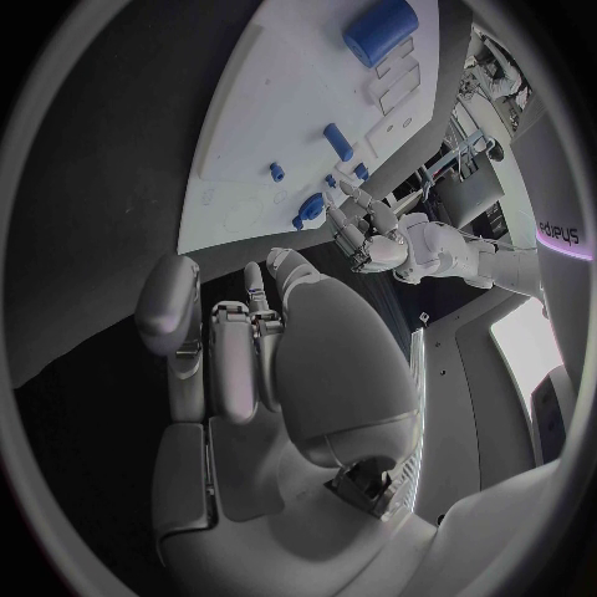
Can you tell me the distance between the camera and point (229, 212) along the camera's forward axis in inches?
7.61

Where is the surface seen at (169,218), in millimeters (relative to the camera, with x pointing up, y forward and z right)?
(68, 141, -132)

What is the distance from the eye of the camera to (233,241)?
27.0 centimetres

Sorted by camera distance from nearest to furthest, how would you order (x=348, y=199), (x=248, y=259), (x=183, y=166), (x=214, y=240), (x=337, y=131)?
(x=183, y=166) < (x=337, y=131) < (x=214, y=240) < (x=248, y=259) < (x=348, y=199)

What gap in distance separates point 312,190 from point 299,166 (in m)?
0.098

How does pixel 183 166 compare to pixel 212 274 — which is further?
pixel 212 274

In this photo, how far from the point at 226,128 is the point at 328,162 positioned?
6.88 inches

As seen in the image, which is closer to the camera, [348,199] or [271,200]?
[271,200]

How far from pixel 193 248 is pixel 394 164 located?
0.540 metres

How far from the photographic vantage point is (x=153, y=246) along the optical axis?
0.151m

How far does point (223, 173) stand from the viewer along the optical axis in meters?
0.124

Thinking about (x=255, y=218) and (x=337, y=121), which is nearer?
(x=337, y=121)

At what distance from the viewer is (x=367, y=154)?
25.5 cm

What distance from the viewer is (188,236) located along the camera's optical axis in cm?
17.7

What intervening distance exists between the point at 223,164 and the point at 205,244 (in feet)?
0.391

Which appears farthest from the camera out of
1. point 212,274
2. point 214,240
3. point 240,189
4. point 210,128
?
point 212,274

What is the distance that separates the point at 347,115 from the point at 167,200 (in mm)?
208

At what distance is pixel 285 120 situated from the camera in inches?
4.47

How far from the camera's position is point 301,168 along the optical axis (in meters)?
0.191

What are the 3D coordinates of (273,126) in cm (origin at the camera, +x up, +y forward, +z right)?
(11.6, 11.3, -1.8)

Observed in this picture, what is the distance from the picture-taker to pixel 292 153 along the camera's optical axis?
157 mm

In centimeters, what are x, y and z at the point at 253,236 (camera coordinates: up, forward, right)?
(8.7, 28.6, -7.3)

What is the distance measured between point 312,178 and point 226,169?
15.6 cm
